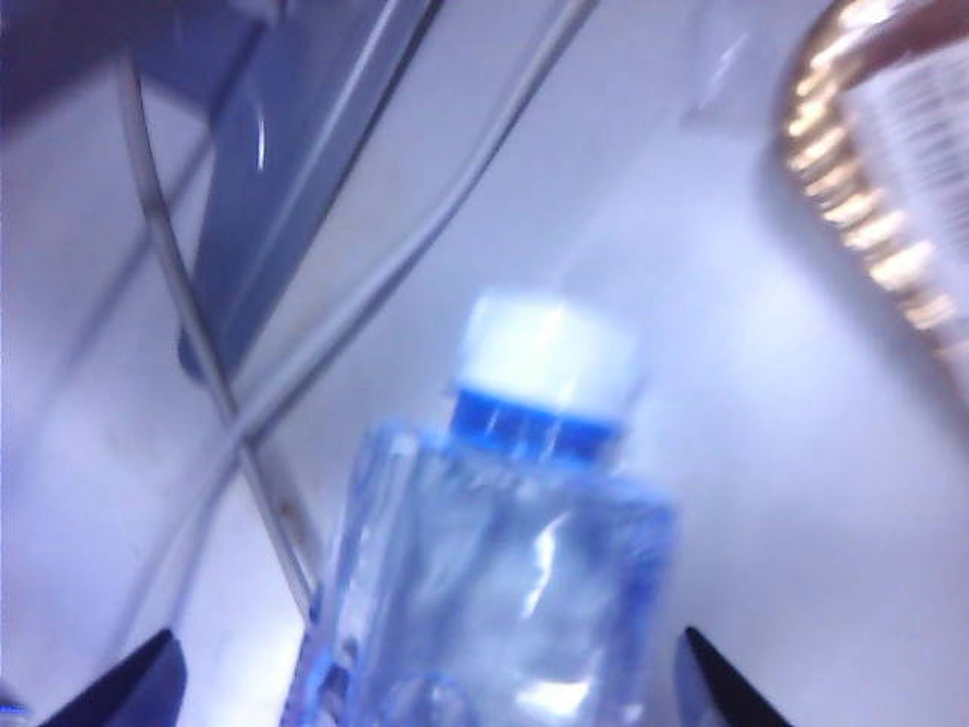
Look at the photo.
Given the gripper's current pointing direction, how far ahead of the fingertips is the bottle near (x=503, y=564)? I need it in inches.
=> Something like 1.0 inches.
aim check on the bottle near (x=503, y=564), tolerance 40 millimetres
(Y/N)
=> Y.
